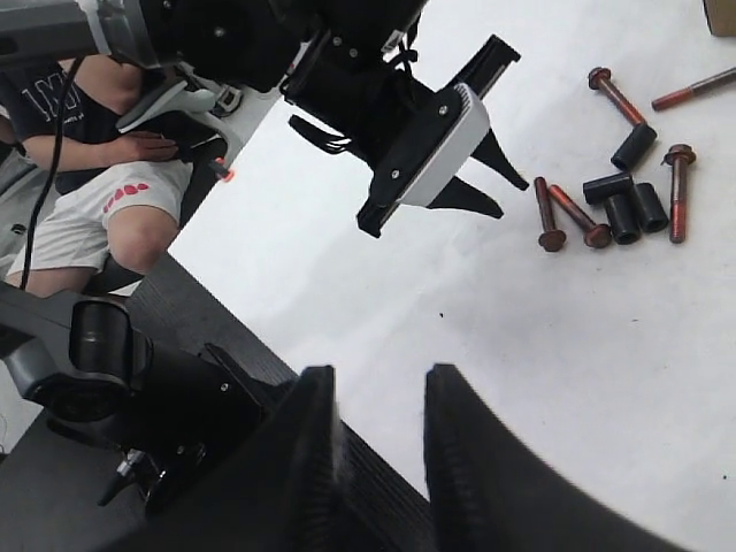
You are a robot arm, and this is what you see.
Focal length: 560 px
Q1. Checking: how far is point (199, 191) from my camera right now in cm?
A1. Roughly 147.7 cm.

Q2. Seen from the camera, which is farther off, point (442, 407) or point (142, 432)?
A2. I think point (142, 432).

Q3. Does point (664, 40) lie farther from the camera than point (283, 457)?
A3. yes

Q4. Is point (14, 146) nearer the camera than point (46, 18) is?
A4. no

